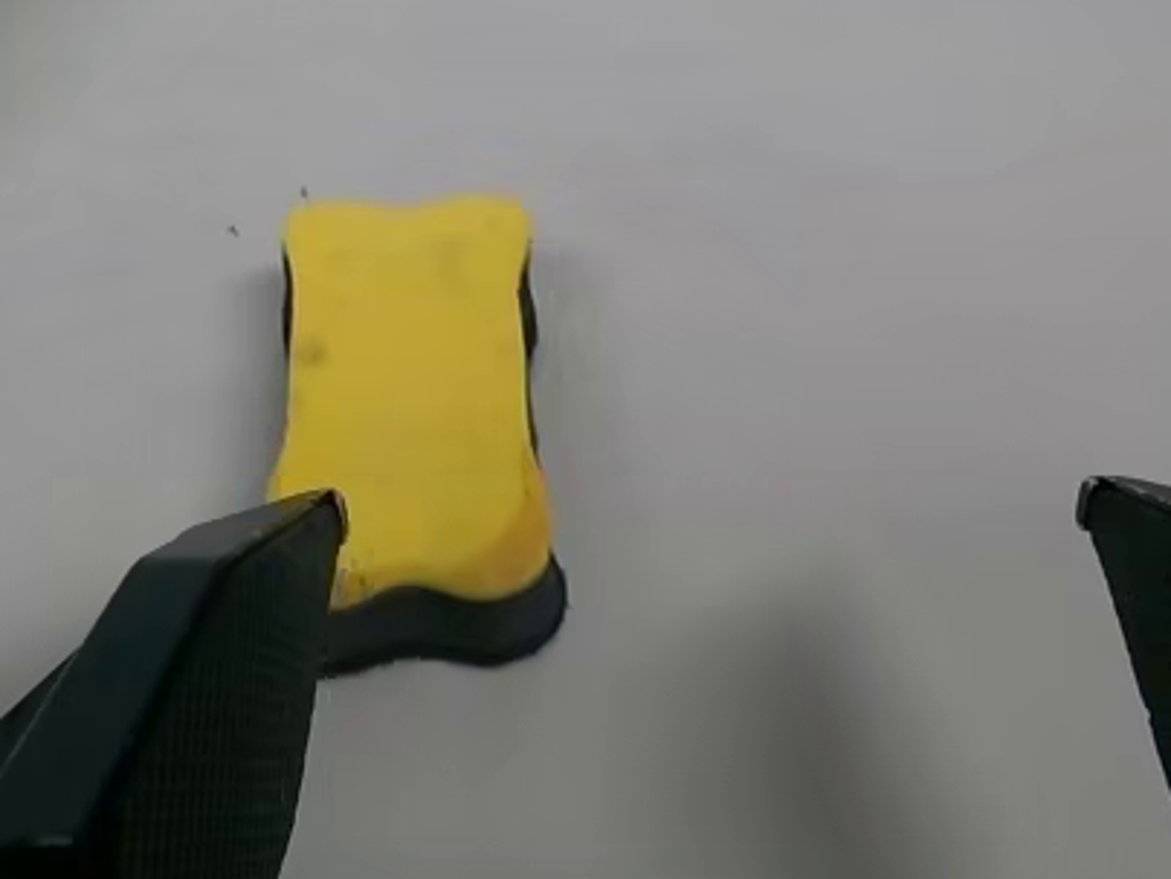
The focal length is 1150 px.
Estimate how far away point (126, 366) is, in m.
0.163
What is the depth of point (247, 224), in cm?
18.4
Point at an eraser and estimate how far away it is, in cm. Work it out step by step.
Position in the image: (410, 416)
Endpoints: (283, 444), (531, 421)
Size in pixels = √((531 - 283)² + (444 - 421)²) = 249 px
Actual size ≈ 2.9 cm
Distance from the camera = focal length · actual size / size in pixels = 1150 · 2.9 / 249 = 13.4 cm
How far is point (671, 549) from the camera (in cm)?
14.6
